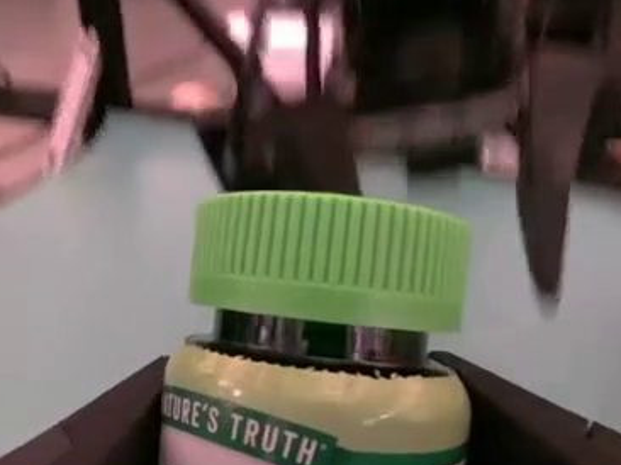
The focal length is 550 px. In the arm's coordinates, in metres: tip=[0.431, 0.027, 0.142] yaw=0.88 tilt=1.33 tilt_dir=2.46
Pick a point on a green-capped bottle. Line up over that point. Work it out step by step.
Green-capped bottle: at (328, 416)
Going straight down, the gripper lands: below the picture
Offset right in the picture ≈ 0.000 m
Offset up in the picture ≈ -0.033 m, after correcting for the viewing angle (in raw pixels, the point is above the landing spot)
Picture right, in the arm's axes = (cos(yaw), sin(yaw)) = (cos(0.88), sin(0.88)) = (0.637, 0.771)
Picture up, in the arm's axes = (-sin(yaw), cos(yaw)) = (-0.771, 0.637)
Move = offset right · picture right + offset up · picture up = 0.000 · (0.637, 0.771) + (-0.033) · (-0.771, 0.637) = (0.025, -0.021) m
New position = tip + move = (0.431, 0.027) + (0.025, -0.021) = (0.456, 0.006) m
Distance to move = √(0.025² + (-0.021)²) = 0.033 m
Lined up before the move (within 0.02 m)? 0.033 ≥ 0.02, so no
